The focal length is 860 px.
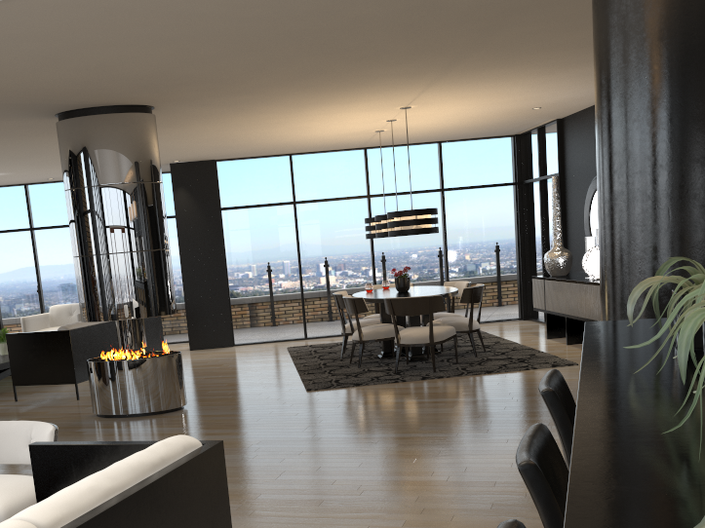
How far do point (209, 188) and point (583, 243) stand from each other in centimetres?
527

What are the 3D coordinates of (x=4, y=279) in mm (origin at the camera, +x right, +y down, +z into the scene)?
(-5587, 225, 13624)

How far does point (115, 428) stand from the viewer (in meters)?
7.19

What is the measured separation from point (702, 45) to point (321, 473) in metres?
3.07

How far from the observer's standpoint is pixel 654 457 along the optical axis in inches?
50.1

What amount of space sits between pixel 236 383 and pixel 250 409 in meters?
1.64

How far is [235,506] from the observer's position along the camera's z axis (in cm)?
469

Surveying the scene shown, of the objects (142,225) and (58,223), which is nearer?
(142,225)

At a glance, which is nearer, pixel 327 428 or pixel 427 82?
pixel 327 428

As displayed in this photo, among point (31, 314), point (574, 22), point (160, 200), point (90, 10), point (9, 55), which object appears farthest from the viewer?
point (31, 314)

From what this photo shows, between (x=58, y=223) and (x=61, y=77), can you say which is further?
(x=58, y=223)

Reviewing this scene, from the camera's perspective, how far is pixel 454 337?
9208mm

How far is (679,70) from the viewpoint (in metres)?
3.88

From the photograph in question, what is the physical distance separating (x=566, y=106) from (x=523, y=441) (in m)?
9.20

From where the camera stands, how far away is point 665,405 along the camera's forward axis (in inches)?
63.9

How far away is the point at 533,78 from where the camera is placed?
8.35m

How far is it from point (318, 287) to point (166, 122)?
4.76 m

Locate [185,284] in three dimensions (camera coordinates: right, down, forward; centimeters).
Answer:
(-246, 30, 1267)

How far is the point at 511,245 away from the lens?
1330 centimetres

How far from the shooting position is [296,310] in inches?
511

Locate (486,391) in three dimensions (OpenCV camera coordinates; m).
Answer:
(1.19, 1.13, 7.65)

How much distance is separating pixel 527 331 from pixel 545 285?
1.19 m

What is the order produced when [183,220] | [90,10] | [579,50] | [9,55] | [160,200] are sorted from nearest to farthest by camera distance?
[90,10] → [9,55] → [579,50] → [160,200] → [183,220]
